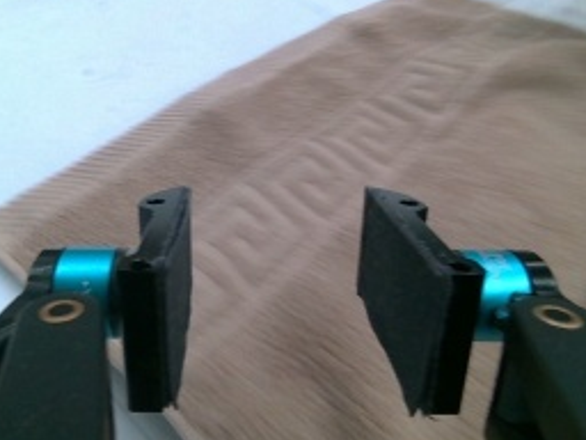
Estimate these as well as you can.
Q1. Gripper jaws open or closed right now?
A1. Open, nothing held

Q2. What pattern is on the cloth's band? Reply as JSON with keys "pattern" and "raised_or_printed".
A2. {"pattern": "Greek key", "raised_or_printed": "raised"}

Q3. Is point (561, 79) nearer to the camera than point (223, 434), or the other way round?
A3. Point (223, 434).

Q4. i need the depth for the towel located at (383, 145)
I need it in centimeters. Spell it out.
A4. Twenty-five centimetres.

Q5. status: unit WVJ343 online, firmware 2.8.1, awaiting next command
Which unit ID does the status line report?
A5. The status line reports unit WVJ343.

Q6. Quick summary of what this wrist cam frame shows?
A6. Two black gripper fingers with teal parts are held open in front of a brown towel lying on a white surface.

